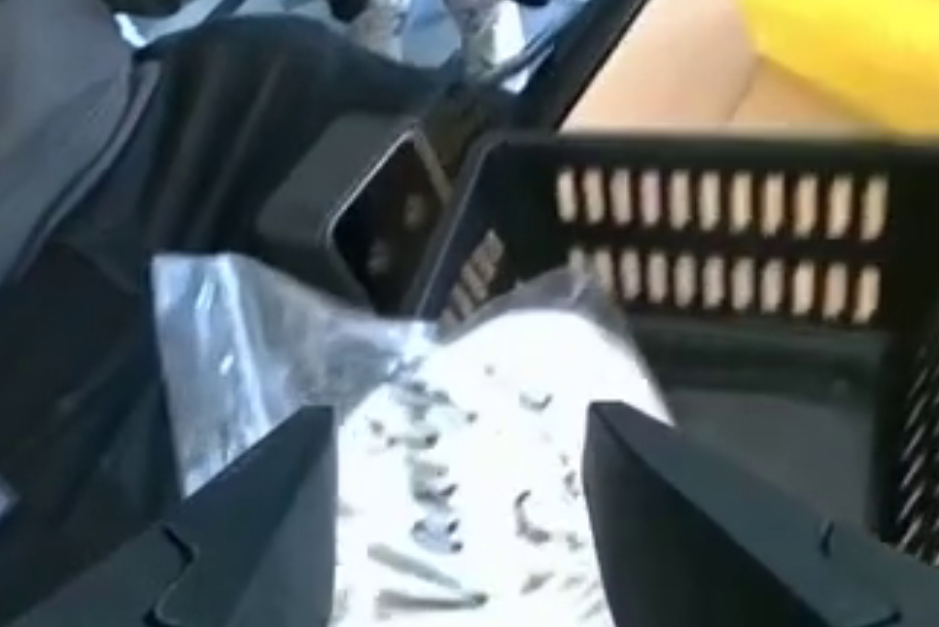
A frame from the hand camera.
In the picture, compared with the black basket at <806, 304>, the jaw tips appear lower.
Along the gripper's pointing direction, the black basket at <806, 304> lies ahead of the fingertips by 11.1 centimeters.
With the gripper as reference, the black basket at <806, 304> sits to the right.
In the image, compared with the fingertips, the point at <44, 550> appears lower.
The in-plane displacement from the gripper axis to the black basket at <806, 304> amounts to 8.9 centimeters right and 3.0 centimeters down.
